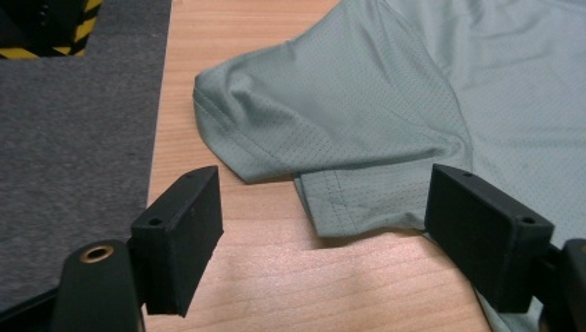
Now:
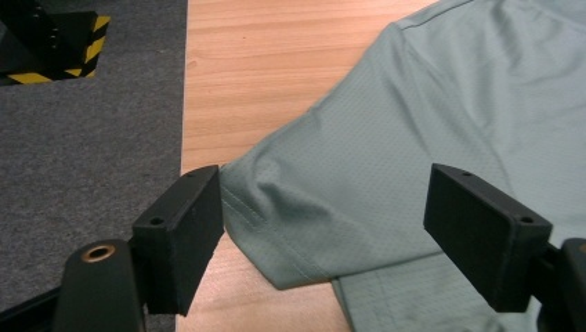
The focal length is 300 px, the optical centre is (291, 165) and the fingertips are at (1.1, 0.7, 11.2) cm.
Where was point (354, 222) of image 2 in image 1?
[316, 126]
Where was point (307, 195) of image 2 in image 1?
[275, 102]
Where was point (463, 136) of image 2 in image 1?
[424, 73]
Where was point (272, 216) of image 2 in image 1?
[243, 122]
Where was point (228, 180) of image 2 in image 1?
[204, 84]
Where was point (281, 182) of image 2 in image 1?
[253, 90]
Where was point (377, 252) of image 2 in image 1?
[336, 152]
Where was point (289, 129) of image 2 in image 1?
[264, 53]
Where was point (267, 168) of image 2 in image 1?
[241, 79]
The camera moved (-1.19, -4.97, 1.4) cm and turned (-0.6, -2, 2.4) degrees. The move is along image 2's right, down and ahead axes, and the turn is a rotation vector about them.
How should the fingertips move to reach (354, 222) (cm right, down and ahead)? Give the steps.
Same point in image 1: (316, 126)
Lens distortion: small
Corrected for the turn = (316, 126) rotated by (0.6, 2, -2.4) degrees = (325, 121)
Shift in y = 121 - 222 = -101 px
Pixels from centre = 121 - 165 = -44 px
Depth = (focal length * move down - pixels from centre * move ahead) / shift = (300 * (-4.97) - (-44) * 1.4) / (-101) = (-1491 - (-61.6)) / (-101) = -1429.4 / (-101) = 14.2 cm
Right of the camera = (x - centre x) * depth / focal length = (354 - 291) * 14.2 / 300 = 3.0 cm
Down from the camera = (y - centre y) * depth / focal length = (222 - 165) * 14.2 / 300 = 2.7 cm
From the fingertips = (right, down, depth) - fingertips = (3.0, 2.7, 14.2) - (1.1, 0.7, 11.2) = (1.9, 2.0, 3.0) cm
If I closed now, would that point be between the fingertips? no
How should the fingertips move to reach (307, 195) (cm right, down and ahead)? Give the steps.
Same point in image 1: (275, 102)
Lens distortion: small
Corrected for the turn = (275, 102) rotated by (0.6, 2, -2.4) degrees = (283, 99)
Shift in y = 99 - 195 = -96 px
Pixels from centre = 99 - 165 = -66 px
Depth = (focal length * move down - pixels from centre * move ahead) / shift = (300 * (-4.97) - (-66) * 1.4) / (-96) = (-1491 - (-92.4)) / (-96) = -1398.6 / (-96) = 14.6 cm
Right of the camera = (x - centre x) * depth / focal length = (307 - 291) * 14.6 / 300 = 0.8 cm
Down from the camera = (y - centre y) * depth / focal length = (195 - 165) * 14.6 / 300 = 1.5 cm
From the fingertips = (right, down, depth) - fingertips = (0.8, 1.5, 14.6) - (1.1, 0.7, 11.2) = (-0.3, 0.8, 3.4) cm
If I closed now, would that point be between the fingertips? no
